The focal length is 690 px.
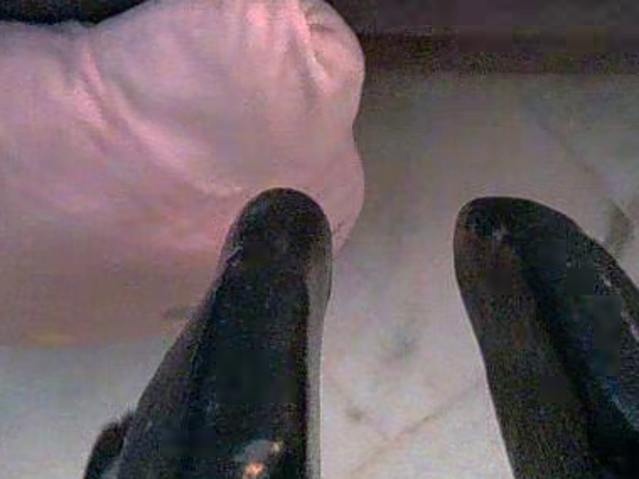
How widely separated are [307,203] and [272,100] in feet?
0.797

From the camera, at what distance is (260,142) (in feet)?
1.150

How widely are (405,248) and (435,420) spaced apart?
0.156 meters

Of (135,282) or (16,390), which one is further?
(16,390)

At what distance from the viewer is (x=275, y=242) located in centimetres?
8.1

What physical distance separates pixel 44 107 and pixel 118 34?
5.0cm

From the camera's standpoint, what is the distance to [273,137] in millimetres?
352

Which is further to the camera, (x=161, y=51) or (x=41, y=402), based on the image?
(x=41, y=402)

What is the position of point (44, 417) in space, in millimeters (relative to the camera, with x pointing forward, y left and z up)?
(602, 244, -156)

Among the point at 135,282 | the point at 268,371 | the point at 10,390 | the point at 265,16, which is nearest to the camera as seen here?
the point at 268,371

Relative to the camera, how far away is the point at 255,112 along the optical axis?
1.089ft

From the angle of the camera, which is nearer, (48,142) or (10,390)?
(48,142)

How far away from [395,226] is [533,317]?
573 mm

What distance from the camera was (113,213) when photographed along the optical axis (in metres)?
0.356

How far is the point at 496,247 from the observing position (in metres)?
0.083

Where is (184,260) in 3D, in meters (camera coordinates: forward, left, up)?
(0.400, 0.081, -0.012)

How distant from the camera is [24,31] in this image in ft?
1.031

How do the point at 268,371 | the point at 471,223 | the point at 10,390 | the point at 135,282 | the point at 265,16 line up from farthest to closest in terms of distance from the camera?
the point at 10,390 > the point at 135,282 > the point at 265,16 > the point at 471,223 > the point at 268,371

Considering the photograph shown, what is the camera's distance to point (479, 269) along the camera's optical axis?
0.299 feet

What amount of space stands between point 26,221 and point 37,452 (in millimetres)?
327

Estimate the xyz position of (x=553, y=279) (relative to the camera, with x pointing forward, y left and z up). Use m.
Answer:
(0.072, -0.025, -0.004)

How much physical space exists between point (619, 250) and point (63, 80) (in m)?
0.540

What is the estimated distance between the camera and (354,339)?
62.4 centimetres
